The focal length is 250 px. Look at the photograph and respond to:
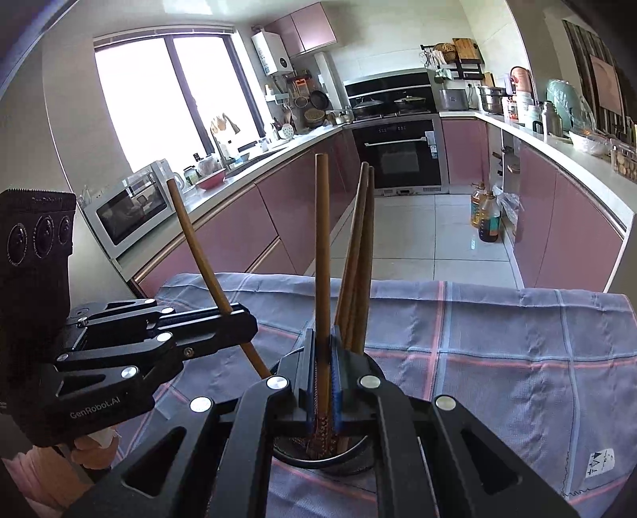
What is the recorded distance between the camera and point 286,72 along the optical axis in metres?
1.856

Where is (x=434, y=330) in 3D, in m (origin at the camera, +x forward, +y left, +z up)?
(0.240, -0.125, -0.059)

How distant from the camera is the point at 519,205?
3.013ft

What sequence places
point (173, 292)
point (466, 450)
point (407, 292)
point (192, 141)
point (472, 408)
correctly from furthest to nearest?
point (192, 141) > point (173, 292) > point (407, 292) > point (472, 408) > point (466, 450)

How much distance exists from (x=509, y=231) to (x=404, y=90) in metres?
1.654

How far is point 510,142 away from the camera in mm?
927

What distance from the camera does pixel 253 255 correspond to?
1093 mm

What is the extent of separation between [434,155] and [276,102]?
1.546 m

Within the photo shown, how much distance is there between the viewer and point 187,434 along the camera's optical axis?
51 mm

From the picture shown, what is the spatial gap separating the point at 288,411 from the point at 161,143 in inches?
69.22

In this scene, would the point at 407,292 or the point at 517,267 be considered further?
the point at 517,267

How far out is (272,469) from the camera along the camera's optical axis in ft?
0.578

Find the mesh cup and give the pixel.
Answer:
[358,462]

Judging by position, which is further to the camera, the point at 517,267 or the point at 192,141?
the point at 192,141

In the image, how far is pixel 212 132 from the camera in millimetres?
1269

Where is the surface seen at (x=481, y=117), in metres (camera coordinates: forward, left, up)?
(1.210, -1.191, 1.159)

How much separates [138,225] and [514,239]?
1851mm

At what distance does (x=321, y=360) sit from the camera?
4.38 inches
